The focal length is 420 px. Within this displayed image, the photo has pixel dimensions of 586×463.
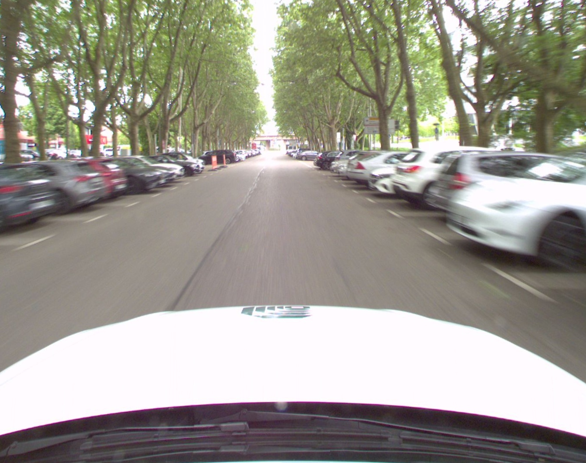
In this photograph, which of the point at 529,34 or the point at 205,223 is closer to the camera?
the point at 205,223

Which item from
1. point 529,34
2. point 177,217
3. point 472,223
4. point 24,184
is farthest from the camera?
point 529,34

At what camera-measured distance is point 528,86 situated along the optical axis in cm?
3448

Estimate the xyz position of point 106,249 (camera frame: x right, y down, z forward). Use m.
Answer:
(-2.89, 0.26, 6.52)

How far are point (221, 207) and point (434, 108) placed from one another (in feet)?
180

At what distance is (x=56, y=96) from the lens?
128ft

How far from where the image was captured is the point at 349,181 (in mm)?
19513

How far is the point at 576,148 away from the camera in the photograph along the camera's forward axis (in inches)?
267

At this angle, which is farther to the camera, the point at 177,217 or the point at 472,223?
the point at 177,217

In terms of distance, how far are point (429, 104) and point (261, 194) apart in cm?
4334

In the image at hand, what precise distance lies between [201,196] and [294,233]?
7.26 m

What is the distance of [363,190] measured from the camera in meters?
15.2

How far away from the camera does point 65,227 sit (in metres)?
8.52

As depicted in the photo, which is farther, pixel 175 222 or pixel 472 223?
pixel 175 222

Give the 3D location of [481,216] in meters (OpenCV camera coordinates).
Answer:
(2.58, -0.23, 6.02)

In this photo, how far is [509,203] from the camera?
5.78m

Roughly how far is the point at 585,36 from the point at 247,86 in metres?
48.7

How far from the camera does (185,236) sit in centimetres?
728

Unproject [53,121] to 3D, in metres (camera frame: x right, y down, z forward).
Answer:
(-38.57, -17.20, 63.48)

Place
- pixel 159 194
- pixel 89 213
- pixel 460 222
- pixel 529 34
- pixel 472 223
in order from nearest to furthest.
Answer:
pixel 472 223
pixel 460 222
pixel 89 213
pixel 529 34
pixel 159 194

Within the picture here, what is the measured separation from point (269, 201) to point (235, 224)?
12.1 ft

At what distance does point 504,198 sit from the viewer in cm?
587

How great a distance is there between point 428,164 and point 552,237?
5242 millimetres
